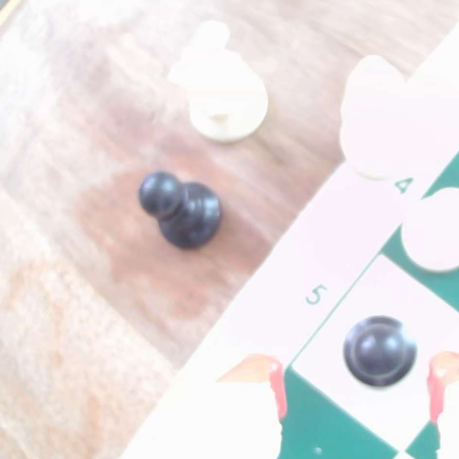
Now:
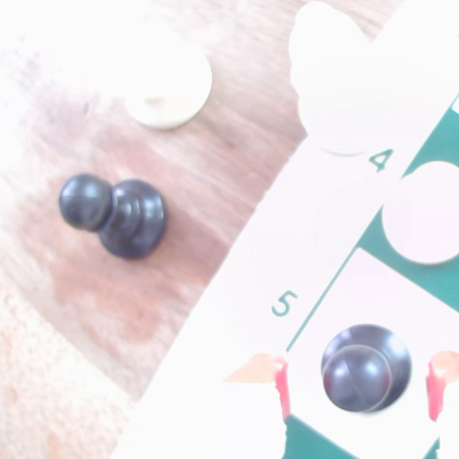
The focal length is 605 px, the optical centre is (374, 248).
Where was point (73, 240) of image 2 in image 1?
[133, 229]
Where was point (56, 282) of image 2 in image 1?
[113, 263]
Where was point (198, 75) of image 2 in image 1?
[257, 100]
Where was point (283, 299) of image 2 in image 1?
[316, 291]
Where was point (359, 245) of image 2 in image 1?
[381, 252]
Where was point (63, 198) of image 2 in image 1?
[144, 190]
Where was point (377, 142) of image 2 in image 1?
[401, 168]
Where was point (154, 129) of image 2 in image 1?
[214, 141]
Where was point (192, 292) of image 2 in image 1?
[238, 280]
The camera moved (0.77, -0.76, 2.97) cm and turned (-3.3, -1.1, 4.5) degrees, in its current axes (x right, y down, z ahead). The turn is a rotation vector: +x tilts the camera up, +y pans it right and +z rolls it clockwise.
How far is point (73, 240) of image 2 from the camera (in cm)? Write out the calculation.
In image 1: (133, 229)
Lens distortion: too large to triangulate
Depth: about 13.1 cm
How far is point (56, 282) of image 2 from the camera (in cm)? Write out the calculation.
In image 1: (113, 263)
Lens distortion: too large to triangulate
Depth: about 13.1 cm
